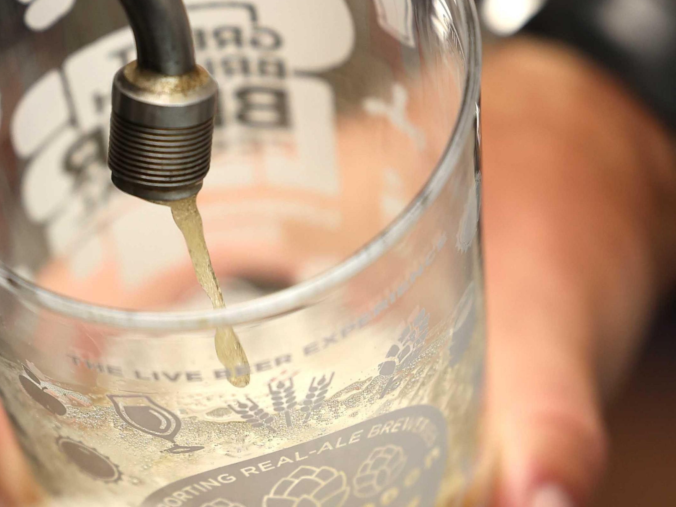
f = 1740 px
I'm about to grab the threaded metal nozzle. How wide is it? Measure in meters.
0.015
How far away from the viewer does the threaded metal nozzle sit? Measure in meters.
0.213
